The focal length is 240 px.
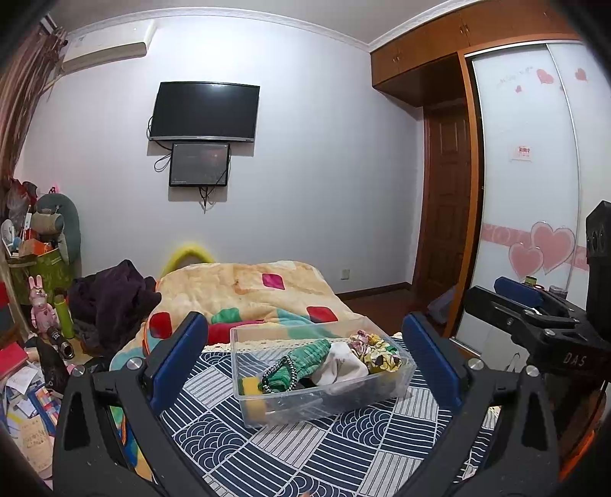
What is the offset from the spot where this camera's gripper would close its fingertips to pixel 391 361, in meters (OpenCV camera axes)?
(0.113, 0.116, 0.139)

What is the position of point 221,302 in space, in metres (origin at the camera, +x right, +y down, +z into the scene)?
(-0.276, 0.180, 0.722)

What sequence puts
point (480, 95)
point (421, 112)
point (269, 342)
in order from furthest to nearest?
point (421, 112)
point (480, 95)
point (269, 342)

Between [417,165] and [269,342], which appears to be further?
[417,165]

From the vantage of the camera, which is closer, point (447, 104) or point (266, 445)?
point (266, 445)

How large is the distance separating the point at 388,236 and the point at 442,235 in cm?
54.5

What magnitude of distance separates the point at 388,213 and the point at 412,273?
2.416 feet

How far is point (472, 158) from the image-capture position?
1057 mm

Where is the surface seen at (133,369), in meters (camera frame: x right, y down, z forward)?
(-0.064, 0.045, 0.061)

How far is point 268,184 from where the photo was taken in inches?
63.49

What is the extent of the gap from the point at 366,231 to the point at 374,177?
48.8 cm

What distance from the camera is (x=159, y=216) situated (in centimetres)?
133.6

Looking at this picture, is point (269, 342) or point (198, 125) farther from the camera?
point (198, 125)

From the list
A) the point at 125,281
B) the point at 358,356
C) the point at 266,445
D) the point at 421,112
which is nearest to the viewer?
the point at 266,445

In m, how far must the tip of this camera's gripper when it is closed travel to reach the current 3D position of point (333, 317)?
0.628

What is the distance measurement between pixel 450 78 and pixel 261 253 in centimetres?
210.3

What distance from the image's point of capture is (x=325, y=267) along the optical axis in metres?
1.959

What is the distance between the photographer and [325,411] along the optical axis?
259 mm

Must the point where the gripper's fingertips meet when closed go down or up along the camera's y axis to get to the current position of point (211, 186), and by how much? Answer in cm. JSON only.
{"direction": "up", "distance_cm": 42.8}

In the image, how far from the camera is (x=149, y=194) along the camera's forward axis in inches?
50.19

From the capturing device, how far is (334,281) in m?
2.029

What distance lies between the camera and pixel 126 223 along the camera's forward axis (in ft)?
4.060

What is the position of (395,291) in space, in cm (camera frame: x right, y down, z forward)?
(96.8, 47.8, 239.0)

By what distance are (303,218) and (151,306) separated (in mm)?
1314

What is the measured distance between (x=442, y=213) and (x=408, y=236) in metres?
0.462

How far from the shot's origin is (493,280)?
3.370ft

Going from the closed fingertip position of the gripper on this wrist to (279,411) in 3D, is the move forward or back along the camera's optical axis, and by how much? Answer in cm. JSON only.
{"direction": "forward", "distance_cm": 10.4}
